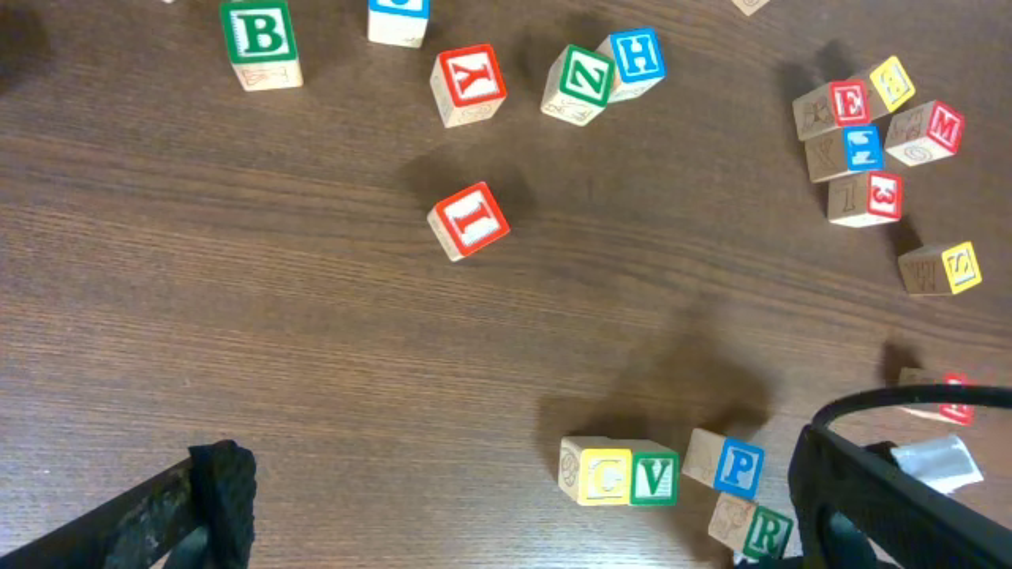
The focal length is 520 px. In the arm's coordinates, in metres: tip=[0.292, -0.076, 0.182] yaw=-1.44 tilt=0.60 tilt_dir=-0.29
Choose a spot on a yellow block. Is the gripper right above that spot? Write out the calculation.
Yellow block: pixel (891, 79)
Spot straight below the gripper: (409, 376)
Error right in the picture ≈ 0.321 m
Error up in the picture ≈ 0.201 m
Picture right, in the arm's axes = (cos(yaw), sin(yaw)) = (cos(-1.44), sin(-1.44)) = (0.130, -0.991)
Picture up, in the arm's axes = (-sin(yaw), cos(yaw)) = (0.991, 0.130)
Move = error right × picture right + error up × picture up = 0.321 × (0.130, -0.991) + 0.201 × (0.991, 0.130) = (0.241, -0.292) m
New position = tip + move = (0.292, -0.076) + (0.241, -0.292) = (0.533, -0.368) m
Length of the move = √(0.241² + (-0.292)²) = 0.379 m
Lined up (within 0.02 m)? 0.379 ≥ 0.02, so no
